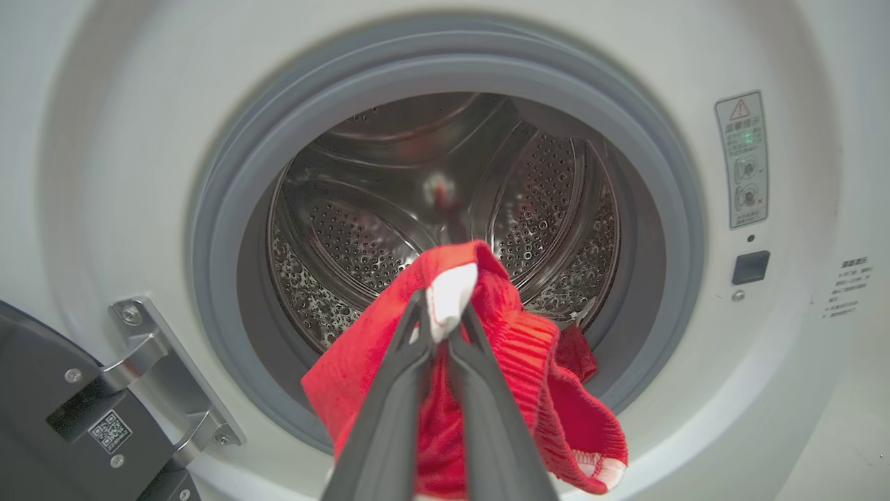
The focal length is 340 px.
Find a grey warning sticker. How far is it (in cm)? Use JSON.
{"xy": [740, 110], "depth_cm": 15.2}
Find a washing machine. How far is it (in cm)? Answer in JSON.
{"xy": [258, 145], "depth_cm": 15.1}
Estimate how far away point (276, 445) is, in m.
0.255
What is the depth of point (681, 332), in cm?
21.7
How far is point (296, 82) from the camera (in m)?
0.139
